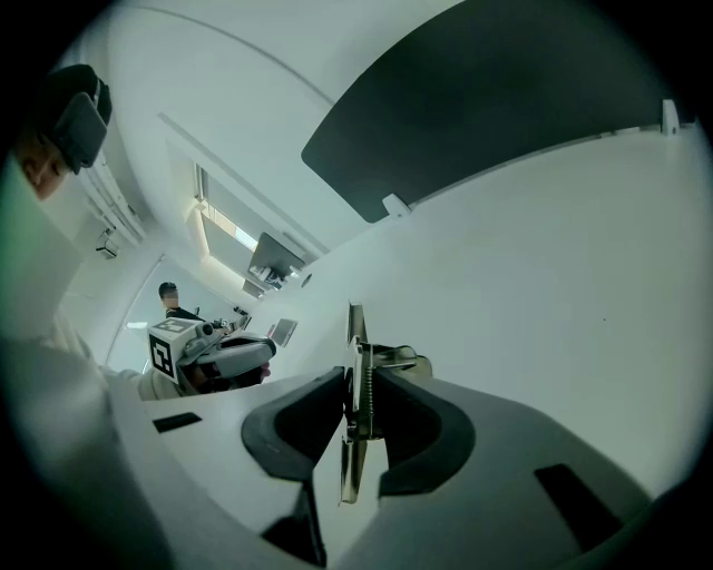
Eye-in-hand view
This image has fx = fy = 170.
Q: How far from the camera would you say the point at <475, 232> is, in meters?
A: Approximately 0.193 meters.
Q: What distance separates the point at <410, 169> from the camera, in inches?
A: Approximately 10.6 inches.
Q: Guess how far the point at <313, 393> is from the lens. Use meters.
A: Approximately 0.071 meters.
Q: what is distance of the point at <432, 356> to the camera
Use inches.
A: Approximately 6.2 inches.
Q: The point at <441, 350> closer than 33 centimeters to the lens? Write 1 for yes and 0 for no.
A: 1
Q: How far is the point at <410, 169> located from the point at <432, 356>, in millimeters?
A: Approximately 309 millimeters.
